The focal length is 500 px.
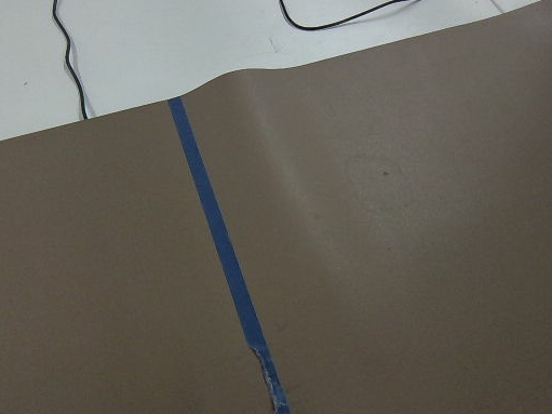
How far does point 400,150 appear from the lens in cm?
35.6

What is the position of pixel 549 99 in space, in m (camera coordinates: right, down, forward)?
(0.210, -0.082, 0.382)

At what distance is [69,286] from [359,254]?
177 millimetres

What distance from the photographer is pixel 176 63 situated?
21.52 inches

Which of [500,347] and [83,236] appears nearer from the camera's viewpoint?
[500,347]

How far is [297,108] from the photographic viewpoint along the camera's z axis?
37.5 cm

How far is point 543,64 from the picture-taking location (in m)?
0.40

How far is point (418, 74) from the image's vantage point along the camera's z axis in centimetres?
39.4

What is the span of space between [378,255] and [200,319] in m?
0.12

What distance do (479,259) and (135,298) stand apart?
8.32 inches

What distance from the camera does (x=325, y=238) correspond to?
32.0cm

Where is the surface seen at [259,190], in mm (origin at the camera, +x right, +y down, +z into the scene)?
(-11, -11, 338)

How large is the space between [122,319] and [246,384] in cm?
8.2

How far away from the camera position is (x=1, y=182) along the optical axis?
0.34m

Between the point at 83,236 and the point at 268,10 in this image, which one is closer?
the point at 83,236

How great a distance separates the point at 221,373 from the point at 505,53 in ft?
1.09

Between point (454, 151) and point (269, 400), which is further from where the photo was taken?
point (454, 151)

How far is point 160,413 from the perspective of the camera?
26.7 centimetres

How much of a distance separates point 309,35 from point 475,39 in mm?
210

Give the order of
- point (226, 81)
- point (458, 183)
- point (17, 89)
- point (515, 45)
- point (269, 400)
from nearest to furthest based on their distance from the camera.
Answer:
point (269, 400) < point (458, 183) < point (226, 81) < point (515, 45) < point (17, 89)

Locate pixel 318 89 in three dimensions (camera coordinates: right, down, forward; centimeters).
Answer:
(3.2, -9.1, 38.5)

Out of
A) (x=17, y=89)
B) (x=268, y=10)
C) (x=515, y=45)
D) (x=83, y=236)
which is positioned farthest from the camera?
(x=268, y=10)

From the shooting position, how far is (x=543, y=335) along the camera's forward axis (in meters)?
0.29
